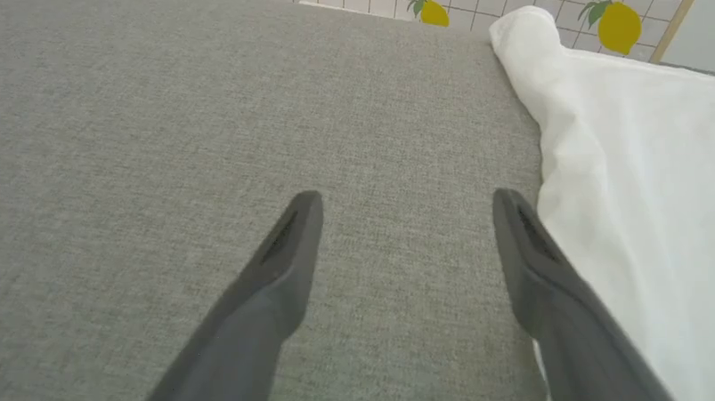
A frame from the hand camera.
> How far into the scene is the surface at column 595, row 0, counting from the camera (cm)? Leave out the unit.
71.1
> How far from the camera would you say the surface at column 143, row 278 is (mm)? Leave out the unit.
154
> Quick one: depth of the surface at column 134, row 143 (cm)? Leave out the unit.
19.8
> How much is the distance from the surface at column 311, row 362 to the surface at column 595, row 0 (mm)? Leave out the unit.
825
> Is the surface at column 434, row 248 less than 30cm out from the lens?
yes
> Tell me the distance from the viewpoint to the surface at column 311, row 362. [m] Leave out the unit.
0.136
